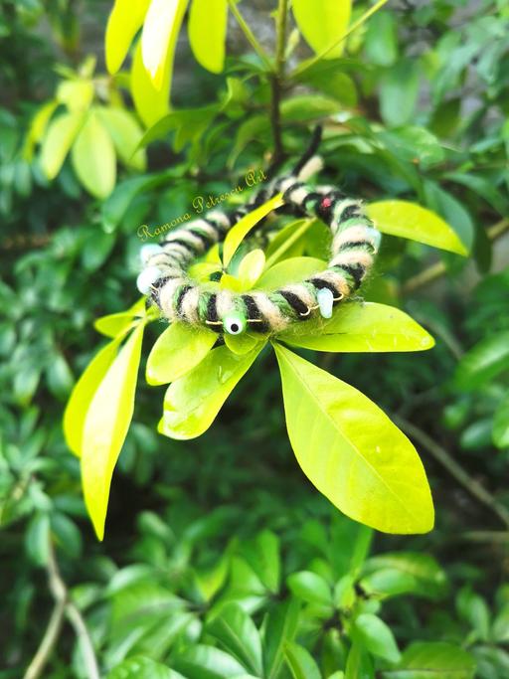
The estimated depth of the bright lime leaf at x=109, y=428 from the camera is 0.266 meters.
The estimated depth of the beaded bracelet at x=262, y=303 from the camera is 0.250 meters.
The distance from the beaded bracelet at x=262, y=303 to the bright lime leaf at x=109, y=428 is 0.063 meters.
